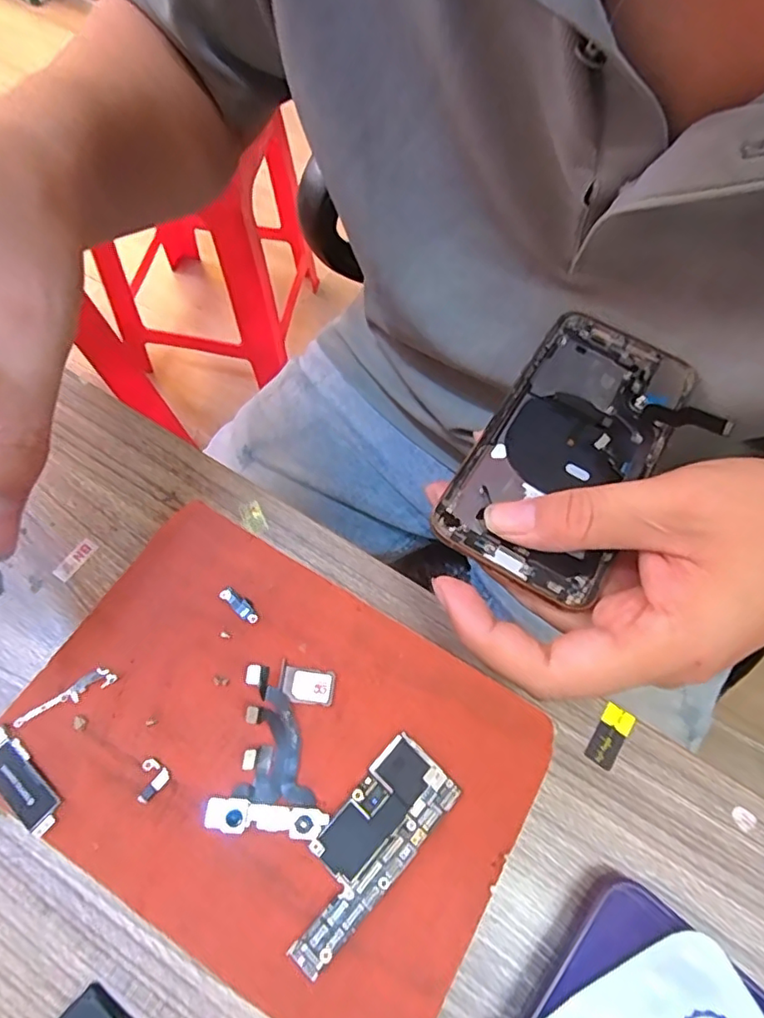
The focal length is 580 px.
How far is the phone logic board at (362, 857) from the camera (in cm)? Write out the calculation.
Edge pixels: (434, 761), (287, 954)
True size ≈ 7.4 cm
Size in the image = √((434 − 287)² + (954 − 761)²) = 243 px
Depth = focal length × true size ÷ size in the image = 580 × 7.4 ÷ 243 = 17.7 cm
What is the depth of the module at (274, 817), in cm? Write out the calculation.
Edge pixels: (204, 813), (326, 826)
True size ≈ 3.8 cm
Size in the image = √((326 − 204)² + (826 − 813)²) = 123 px
Depth = focal length × true size ÷ size in the image = 580 × 3.8 ÷ 123 = 17.9 cm
